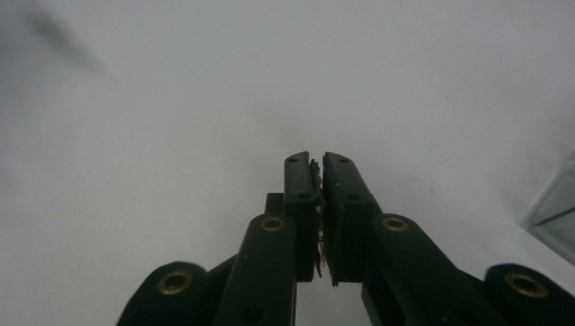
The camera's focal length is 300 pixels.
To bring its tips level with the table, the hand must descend 0.05 m.
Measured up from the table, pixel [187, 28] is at 0.00 m.
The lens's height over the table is 0.16 m.
